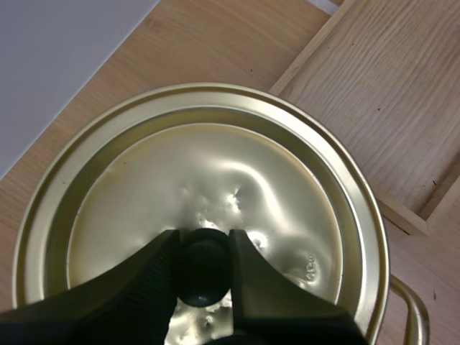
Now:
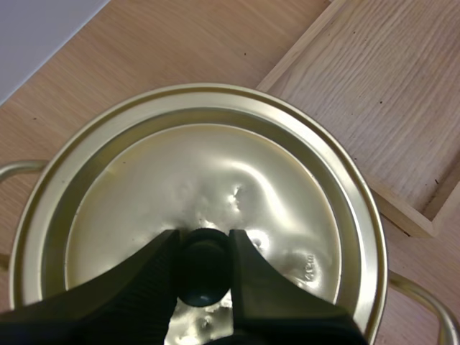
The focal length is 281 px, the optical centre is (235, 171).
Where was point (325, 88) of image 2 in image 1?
[325, 98]
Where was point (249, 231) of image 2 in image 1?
[249, 231]
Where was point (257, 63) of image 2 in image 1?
[263, 78]
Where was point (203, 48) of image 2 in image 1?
[213, 67]
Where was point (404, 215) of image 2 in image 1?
[399, 215]
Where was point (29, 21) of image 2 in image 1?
[69, 54]
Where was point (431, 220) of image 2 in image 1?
[425, 220]
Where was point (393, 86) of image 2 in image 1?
[391, 93]
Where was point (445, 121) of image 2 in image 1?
[444, 124]
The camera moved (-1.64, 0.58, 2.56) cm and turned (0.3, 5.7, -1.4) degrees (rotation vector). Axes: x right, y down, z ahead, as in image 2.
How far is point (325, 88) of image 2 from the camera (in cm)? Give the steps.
Same point in image 1: (325, 98)
Lens distortion: small
Without the rotation = (325, 98) rotated by (-0.3, -5.7, 1.4) degrees = (297, 103)
Disparity in x = 297 - 325 = -28 px
Pixels from centre = 297 - 235 = 62 px
Depth = (focal length · move right - pixels from centre · move ahead) / disparity = (281 · (-1.64) - 62 · 2.56) / (-28) = (-460.84 - 158.72) / (-28) = -619.56 / (-28) = 22.1 cm
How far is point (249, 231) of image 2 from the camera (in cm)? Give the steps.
Same point in image 1: (249, 231)
Lens distortion: small
Without the rotation = (249, 231) rotated by (-0.3, -5.7, 1.4) degrees = (220, 233)
Disparity in x = 220 - 249 = -29 px
Pixels from centre = 220 - 235 = -15 px
Depth = (focal length · move right - pixels from centre · move ahead) / disparity = (281 · (-1.64) - (-15) · 2.56) / (-29) = (-460.84 - (-38.4)) / (-29) = -422.44 / (-29) = 14.6 cm
